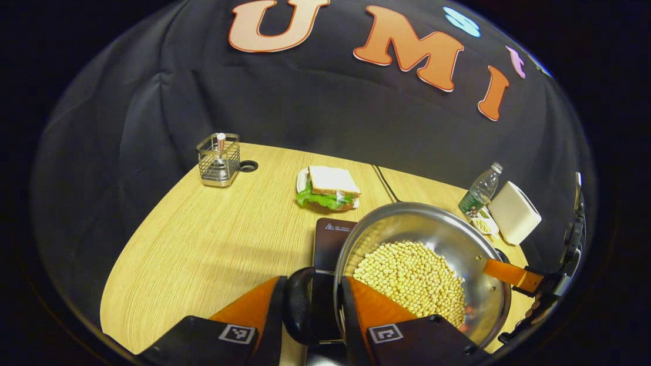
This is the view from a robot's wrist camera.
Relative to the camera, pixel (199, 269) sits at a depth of 21 cm.
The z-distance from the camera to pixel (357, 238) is 18 cm.
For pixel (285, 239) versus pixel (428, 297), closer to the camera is pixel (428, 297).
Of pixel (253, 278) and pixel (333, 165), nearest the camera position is pixel (253, 278).
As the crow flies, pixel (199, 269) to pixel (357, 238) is 24 cm.
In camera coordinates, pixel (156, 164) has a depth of 50 cm.
